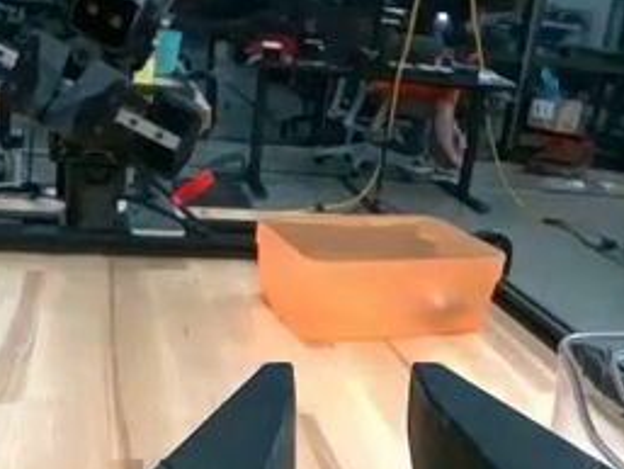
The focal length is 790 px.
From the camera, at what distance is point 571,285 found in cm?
318.3

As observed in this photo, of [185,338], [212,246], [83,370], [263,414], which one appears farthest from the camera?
[212,246]

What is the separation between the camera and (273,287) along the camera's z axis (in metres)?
0.571

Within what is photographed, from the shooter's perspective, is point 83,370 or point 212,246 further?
point 212,246

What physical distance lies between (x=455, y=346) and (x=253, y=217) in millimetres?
260

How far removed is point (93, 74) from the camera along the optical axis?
1.723ft

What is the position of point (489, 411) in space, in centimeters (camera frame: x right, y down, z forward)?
(2.0, 2.0, 8.8)

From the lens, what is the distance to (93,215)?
2.208 ft

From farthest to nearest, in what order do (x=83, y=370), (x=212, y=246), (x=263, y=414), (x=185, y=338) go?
(x=212, y=246) > (x=185, y=338) > (x=83, y=370) > (x=263, y=414)

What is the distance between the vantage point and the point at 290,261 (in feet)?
1.808

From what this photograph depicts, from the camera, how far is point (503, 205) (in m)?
4.124

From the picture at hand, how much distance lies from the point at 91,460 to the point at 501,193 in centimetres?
406.9

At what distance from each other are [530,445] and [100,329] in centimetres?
45.9

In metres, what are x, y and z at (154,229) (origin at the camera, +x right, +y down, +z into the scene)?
(-0.137, -0.004, 0.683)

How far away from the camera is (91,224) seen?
2.206 ft

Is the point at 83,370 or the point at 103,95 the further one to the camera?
the point at 103,95

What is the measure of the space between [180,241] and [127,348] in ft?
0.645

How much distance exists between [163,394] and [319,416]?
0.292 ft

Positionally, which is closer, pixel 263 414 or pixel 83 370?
pixel 263 414

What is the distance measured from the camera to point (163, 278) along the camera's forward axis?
60.2cm

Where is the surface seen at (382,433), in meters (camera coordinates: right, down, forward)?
(0.039, 0.111, 0.438)

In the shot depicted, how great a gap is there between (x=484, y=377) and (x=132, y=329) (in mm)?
234

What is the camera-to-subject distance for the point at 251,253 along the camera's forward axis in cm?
68.7
